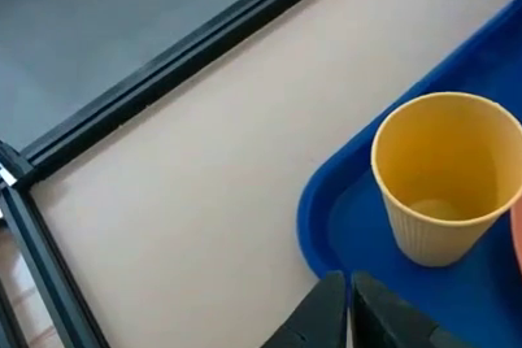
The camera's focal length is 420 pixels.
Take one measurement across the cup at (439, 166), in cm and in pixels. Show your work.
True span ≈ 9.1 cm
Edges: (388, 117), (495, 221)
Span in the image = √((495 - 388)² + (221 - 117)²) = 149 px
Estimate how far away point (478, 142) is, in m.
0.28
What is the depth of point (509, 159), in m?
0.26
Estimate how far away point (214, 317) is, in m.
0.36
